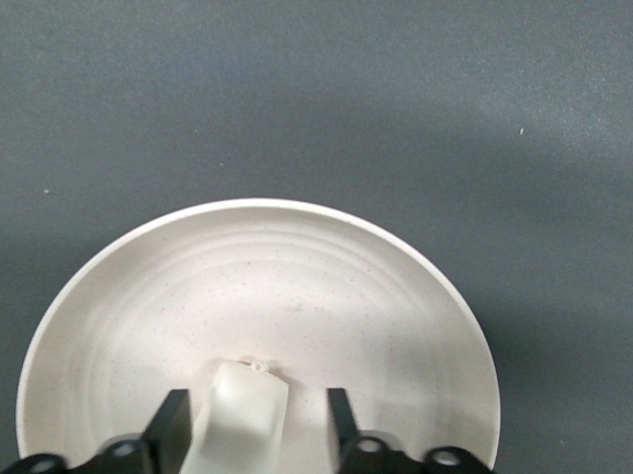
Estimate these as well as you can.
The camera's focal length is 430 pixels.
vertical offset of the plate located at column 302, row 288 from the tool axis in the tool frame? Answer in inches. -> up by 2.0 in
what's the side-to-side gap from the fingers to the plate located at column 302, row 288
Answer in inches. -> right by 0.7 in
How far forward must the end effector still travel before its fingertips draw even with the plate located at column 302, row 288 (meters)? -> 0.025 m
